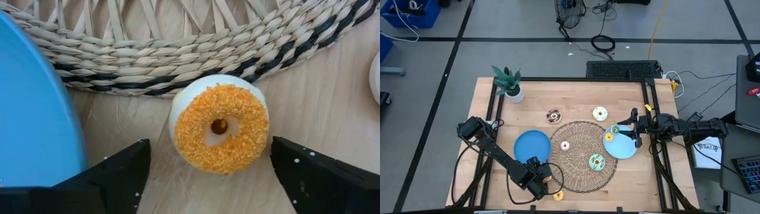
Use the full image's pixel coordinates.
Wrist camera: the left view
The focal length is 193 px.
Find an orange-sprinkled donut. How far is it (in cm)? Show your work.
Location: (219, 129)
Edge pixels: (219, 75), (219, 172)
Size in pixels = 172 - 75 = 97 px
True size ≈ 4.8 cm
Distance = focal length * true size / size in pixels = 193 * 4.8 / 97 = 9.6 cm
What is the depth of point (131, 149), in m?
0.088
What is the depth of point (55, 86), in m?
0.079
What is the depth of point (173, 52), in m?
0.103
